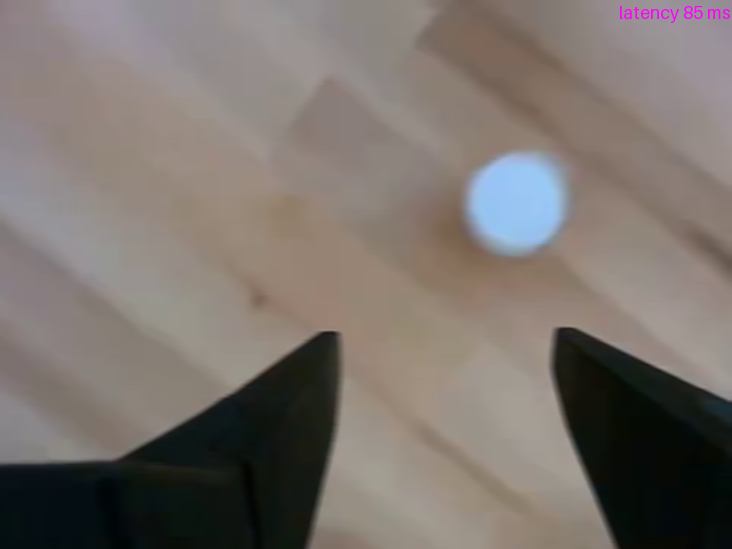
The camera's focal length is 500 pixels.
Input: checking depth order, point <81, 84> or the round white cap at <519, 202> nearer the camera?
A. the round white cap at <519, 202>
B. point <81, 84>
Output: A
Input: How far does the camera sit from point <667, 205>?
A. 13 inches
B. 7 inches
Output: B
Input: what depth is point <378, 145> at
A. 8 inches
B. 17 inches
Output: A
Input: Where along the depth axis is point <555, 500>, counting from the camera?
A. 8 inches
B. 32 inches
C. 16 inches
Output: A
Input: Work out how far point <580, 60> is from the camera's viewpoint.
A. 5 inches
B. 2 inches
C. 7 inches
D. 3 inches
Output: C
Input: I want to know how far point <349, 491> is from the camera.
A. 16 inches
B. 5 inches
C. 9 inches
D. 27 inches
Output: C
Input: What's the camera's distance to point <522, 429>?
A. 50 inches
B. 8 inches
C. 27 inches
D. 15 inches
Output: B
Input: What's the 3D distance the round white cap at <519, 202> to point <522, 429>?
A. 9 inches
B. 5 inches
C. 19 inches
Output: B
